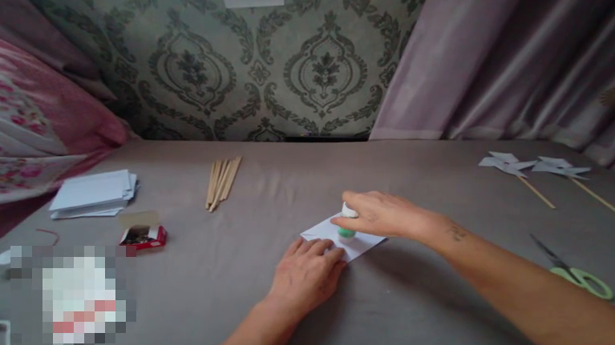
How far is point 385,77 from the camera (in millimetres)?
739

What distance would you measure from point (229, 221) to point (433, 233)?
0.324 meters

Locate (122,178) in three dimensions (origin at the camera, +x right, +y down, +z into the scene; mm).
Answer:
(-374, 18, 520)

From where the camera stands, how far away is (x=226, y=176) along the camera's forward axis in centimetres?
55.7

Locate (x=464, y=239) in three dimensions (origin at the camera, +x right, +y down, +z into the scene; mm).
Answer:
(150, 86, 237)

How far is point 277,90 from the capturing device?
77.1cm

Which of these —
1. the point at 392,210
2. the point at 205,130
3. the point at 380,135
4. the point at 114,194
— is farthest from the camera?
the point at 205,130

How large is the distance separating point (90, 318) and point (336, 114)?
0.804 m

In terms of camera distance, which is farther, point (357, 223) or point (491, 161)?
point (491, 161)

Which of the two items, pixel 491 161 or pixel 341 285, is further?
pixel 491 161

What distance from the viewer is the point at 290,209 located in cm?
46.8

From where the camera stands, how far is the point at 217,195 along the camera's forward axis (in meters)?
0.497

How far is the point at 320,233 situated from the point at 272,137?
57.7cm

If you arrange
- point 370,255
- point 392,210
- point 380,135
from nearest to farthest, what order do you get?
point 392,210 < point 370,255 < point 380,135

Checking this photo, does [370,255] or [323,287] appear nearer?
[323,287]

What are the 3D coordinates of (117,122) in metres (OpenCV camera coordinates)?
(-0.499, -0.170, 0.698)

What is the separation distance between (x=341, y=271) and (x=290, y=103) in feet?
2.133

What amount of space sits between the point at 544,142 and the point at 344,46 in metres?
0.699

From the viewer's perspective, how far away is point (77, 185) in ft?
1.630

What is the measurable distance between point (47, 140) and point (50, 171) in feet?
0.265

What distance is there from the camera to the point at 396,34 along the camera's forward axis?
2.192 feet

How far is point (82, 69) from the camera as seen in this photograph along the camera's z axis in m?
0.636

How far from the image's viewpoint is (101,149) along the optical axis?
657 mm
